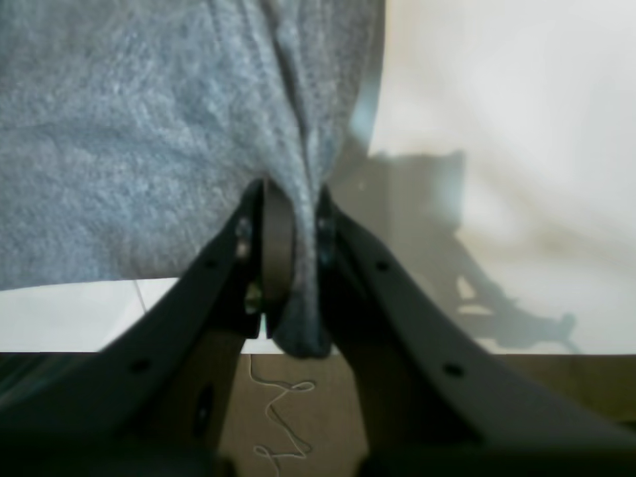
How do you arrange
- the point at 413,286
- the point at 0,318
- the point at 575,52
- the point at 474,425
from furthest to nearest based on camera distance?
the point at 0,318
the point at 575,52
the point at 413,286
the point at 474,425

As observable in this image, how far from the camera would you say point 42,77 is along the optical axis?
14.0cm

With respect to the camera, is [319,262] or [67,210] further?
[67,210]

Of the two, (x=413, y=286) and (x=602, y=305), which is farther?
(x=602, y=305)

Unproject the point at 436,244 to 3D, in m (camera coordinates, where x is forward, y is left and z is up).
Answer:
(0.170, -0.054, -0.003)

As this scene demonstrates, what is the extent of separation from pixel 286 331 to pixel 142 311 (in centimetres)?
13.3

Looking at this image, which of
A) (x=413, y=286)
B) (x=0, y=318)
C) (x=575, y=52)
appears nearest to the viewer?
(x=413, y=286)

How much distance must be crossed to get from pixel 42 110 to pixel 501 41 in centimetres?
18.2

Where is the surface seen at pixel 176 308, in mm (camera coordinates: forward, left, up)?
(69, 28, -14)

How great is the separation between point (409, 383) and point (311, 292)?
0.038 m

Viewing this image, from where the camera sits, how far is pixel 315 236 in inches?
3.69

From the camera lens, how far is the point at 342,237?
9.3 centimetres

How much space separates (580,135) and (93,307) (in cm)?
24.8

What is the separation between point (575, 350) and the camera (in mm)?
187

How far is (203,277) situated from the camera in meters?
0.078

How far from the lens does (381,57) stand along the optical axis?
140 millimetres

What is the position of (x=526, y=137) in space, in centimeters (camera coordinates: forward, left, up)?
(14.7, -8.1, 3.9)

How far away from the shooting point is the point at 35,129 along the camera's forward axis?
0.147 meters

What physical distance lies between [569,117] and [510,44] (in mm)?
36

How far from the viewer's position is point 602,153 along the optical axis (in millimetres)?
147

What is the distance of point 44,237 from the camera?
6.48 inches

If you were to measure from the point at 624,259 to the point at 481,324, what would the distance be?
2.56 inches

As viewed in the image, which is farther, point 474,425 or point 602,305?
point 602,305
